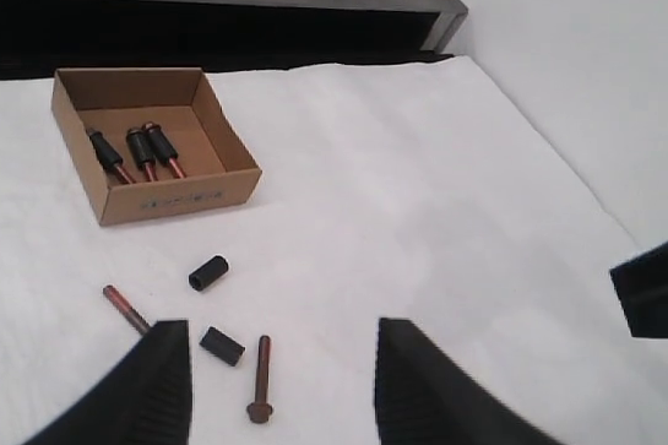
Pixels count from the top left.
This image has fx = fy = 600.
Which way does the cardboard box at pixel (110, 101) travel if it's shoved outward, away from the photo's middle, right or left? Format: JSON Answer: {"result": "left"}
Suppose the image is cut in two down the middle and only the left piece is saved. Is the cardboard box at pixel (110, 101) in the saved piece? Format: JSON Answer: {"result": "yes"}
